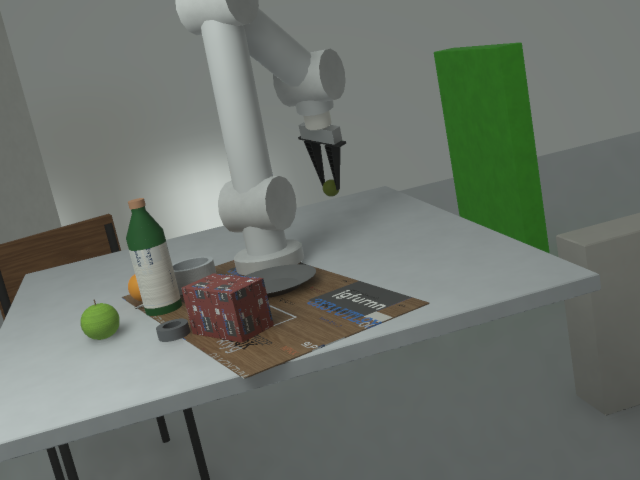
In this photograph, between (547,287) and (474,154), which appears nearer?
(547,287)

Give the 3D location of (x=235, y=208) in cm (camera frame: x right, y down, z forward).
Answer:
(-16.7, -6.2, 160.1)

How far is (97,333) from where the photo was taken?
4.580ft

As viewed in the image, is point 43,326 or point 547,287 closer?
point 547,287

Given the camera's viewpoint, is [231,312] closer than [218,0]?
Yes

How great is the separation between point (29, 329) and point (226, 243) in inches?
21.03

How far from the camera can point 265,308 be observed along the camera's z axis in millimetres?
1294

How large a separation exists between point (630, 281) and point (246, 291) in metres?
1.548

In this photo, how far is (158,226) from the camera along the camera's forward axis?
1.476m

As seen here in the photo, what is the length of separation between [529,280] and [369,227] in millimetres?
590

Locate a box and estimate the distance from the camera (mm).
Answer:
[228, 307], 1257 mm

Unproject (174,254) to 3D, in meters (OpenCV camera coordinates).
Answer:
(-0.351, 0.035, 1.947)

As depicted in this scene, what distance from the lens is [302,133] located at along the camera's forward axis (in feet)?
6.027

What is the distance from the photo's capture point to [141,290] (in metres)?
1.487

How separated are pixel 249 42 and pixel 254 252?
41.6 cm

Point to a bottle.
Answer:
(151,262)

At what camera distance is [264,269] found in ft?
5.178

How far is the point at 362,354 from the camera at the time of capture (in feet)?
3.885

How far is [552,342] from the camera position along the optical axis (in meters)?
3.074
